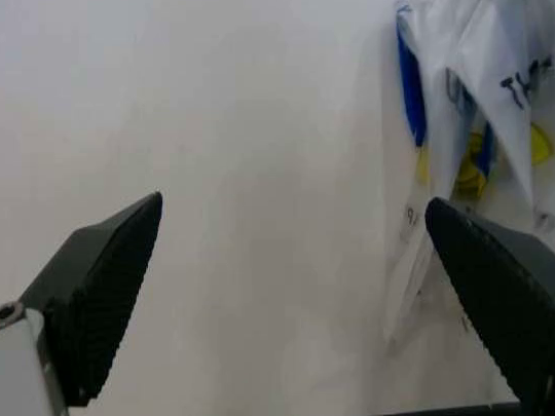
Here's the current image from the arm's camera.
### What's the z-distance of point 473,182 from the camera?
45.8 centimetres.

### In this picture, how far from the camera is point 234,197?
44.5 centimetres.

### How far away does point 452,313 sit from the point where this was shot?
50.8 centimetres.

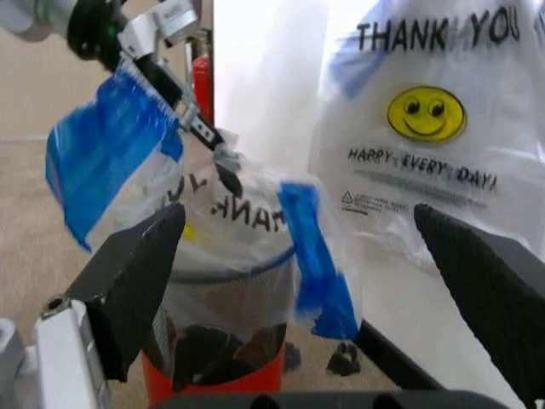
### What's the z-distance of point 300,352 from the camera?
55.9 centimetres.

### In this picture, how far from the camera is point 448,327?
41.9 centimetres.

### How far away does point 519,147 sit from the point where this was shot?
31.4 centimetres.

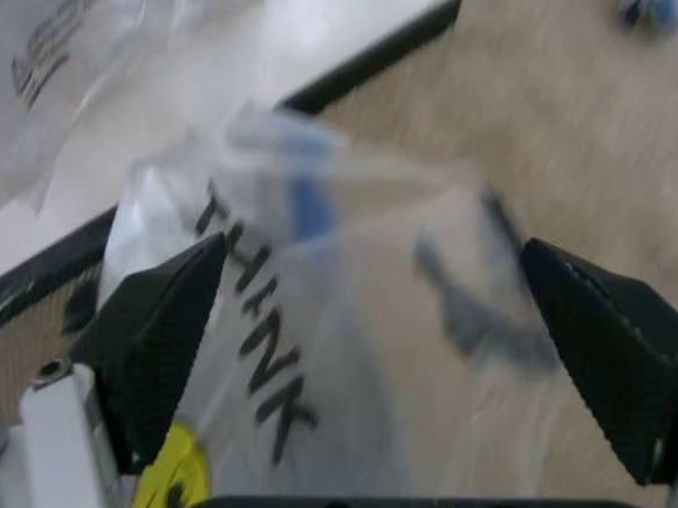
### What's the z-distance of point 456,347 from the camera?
46.0 centimetres.

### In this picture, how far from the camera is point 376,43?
57.7 centimetres.

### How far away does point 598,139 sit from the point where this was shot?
58.5 centimetres.

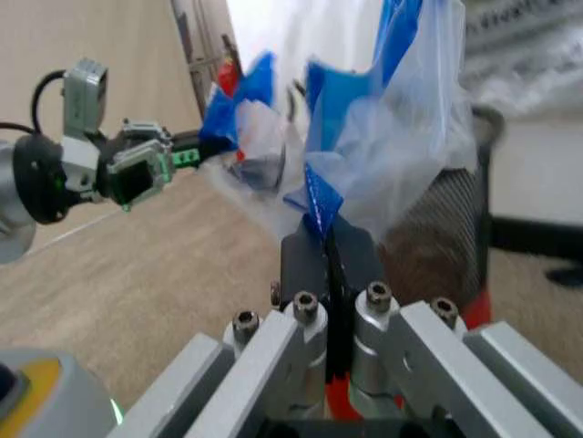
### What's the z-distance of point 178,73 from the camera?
214.9 centimetres.

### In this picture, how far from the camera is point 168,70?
210.7 centimetres.

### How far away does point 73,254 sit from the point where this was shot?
150.4 centimetres.

